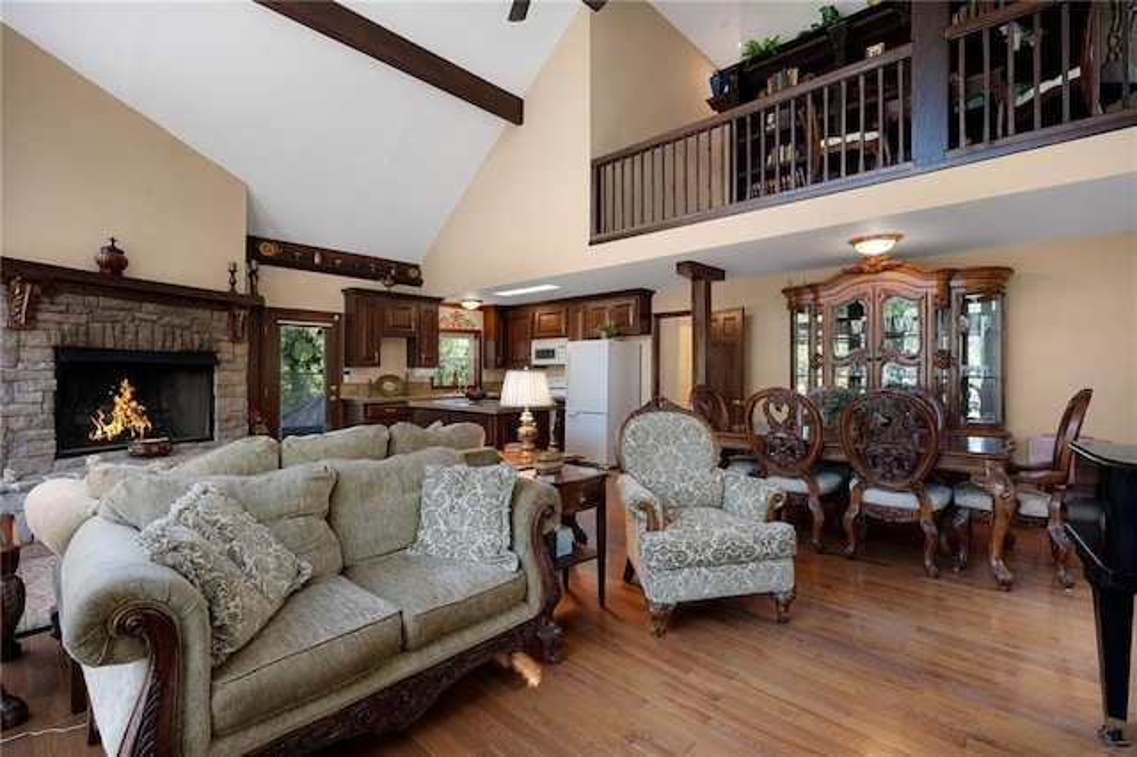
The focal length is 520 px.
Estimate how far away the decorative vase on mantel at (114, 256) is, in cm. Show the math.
Edge pixels: (113, 236), (113, 275)
Physical span ≈ 32.6 cm
Span in the image = 275 − 236 = 39 px
Distance = focal length × physical span / span in the image = 520 × 32.6 / 39 = 434.7 cm
